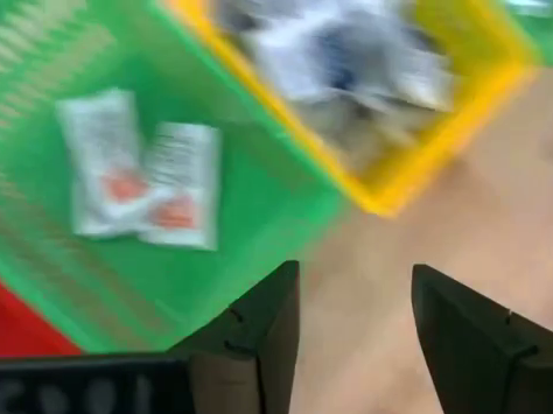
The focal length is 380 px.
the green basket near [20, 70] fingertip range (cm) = 17
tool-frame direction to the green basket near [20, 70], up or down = up
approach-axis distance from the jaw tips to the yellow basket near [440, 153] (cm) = 8
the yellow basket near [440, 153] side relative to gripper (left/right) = right
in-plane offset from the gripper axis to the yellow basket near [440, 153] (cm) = right: 4, then up: 2
